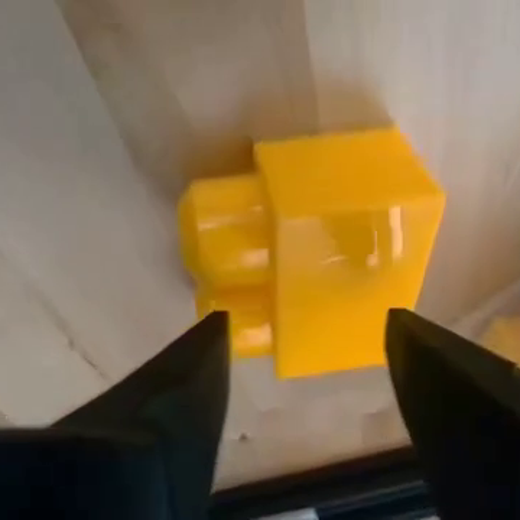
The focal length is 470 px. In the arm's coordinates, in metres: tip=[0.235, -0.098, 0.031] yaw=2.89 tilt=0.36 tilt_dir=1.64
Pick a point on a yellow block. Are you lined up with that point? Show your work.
Yellow block: pixel (314, 253)
Going straight down, the gripper lands at: (300, 321)
Offset right in the picture ≈ 0.002 m
Offset up in the picture ≈ 0.020 m
Picture right, in the arm's axes = (cos(yaw), sin(yaw)) = (cos(2.89), sin(2.89)) = (-0.969, 0.249)
Picture up, in the arm's axes = (-sin(yaw), cos(yaw)) = (-0.249, -0.969)
Move = offset right * picture right + offset up * picture up = 0.002 * (-0.969, 0.249) + 0.020 * (-0.249, -0.969) = (-0.007, -0.019) m
New position = tip + move = (0.235, -0.098) + (-0.007, -0.019) = (0.228, -0.117) m
Length of the move = sqrt((-0.007)^2 + (-0.019)^2) = 0.02025 m
Lined up (within 0.02 m)? 0.02025 >= 0.02, so no
